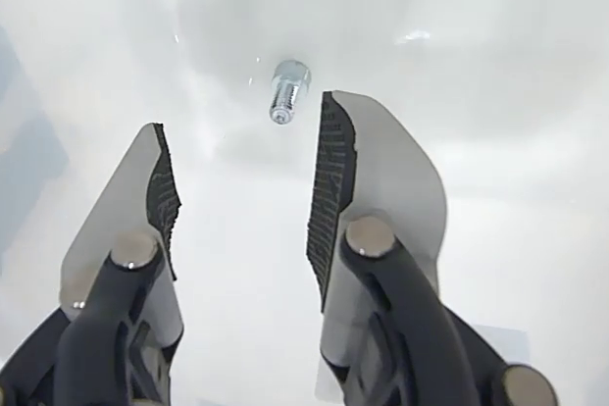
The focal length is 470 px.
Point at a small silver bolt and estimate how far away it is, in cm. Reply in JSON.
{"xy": [290, 90], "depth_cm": 16.0}
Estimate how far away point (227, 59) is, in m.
0.162
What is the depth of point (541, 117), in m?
0.152
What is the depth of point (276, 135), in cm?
18.2
